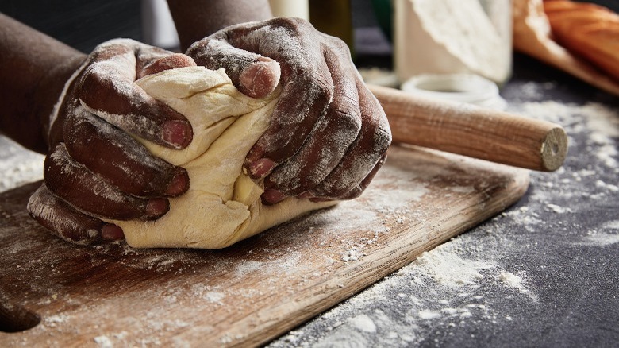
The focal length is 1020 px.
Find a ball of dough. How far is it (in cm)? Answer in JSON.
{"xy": [212, 165], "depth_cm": 57.8}
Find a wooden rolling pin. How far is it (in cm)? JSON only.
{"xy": [473, 131], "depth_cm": 69.3}
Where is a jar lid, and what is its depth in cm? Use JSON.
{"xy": [456, 89], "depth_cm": 85.8}
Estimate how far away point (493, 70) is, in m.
0.917
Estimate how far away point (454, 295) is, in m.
0.554
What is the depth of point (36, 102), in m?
0.683
